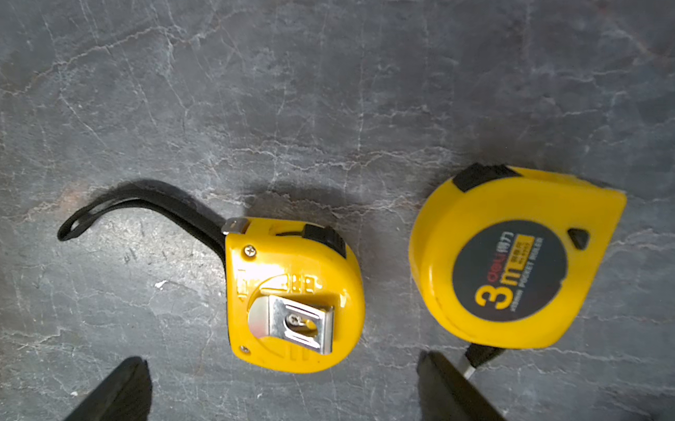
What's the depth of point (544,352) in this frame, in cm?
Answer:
17.0 centimetres
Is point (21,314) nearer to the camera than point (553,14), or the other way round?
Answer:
Point (553,14)
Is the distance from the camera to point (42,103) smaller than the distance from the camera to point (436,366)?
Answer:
No
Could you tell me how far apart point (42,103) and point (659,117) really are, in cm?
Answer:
23.8 centimetres
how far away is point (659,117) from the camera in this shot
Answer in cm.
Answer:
13.7 centimetres
